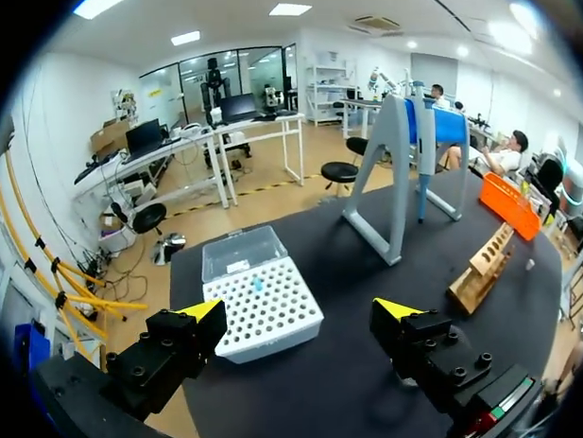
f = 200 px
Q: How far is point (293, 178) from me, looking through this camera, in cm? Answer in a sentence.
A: The estimated depth of point (293, 178) from the camera is 222.5 cm.
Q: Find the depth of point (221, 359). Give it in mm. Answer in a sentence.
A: In this image, the depth of point (221, 359) is roughly 216 mm.
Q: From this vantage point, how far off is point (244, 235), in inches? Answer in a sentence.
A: The camera sees point (244, 235) at a depth of 14.0 in.
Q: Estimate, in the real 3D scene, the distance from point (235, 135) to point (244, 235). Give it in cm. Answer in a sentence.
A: Going straight from point (235, 135) to point (244, 235) covers 280.5 cm.
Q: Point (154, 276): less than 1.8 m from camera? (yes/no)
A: Yes.
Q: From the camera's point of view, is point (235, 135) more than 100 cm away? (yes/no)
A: Yes.
